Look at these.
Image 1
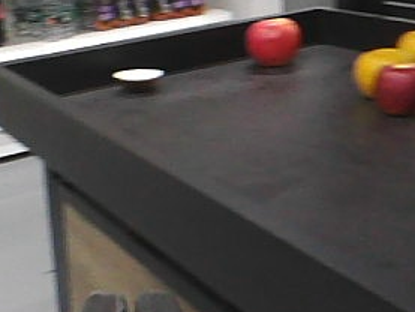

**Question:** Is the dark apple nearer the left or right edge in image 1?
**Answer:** Right.

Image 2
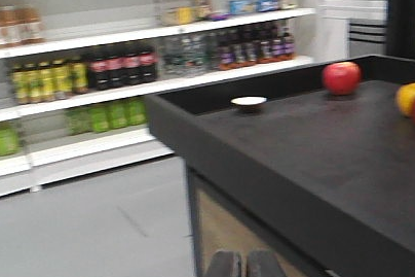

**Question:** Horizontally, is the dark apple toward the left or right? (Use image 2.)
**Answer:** Right.

